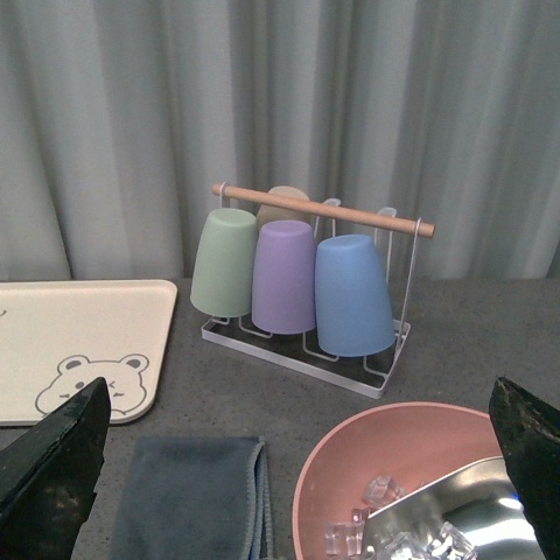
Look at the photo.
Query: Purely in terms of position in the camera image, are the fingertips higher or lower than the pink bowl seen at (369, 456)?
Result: Higher.
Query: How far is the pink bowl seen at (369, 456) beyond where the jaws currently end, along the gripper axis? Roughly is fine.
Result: 0.16 m.
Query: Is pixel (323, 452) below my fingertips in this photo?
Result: Yes.
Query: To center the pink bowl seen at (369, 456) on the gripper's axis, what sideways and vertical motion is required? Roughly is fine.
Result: 0.08 m to the right; 0.21 m down.
